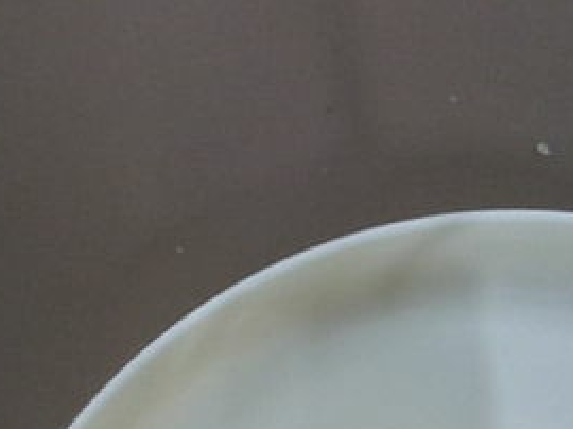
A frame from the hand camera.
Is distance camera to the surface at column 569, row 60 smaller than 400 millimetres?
yes
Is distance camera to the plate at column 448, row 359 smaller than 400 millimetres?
yes
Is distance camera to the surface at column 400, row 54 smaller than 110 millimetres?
no
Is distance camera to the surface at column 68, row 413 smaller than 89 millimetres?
no
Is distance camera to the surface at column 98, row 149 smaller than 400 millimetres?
yes
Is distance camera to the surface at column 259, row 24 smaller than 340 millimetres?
yes
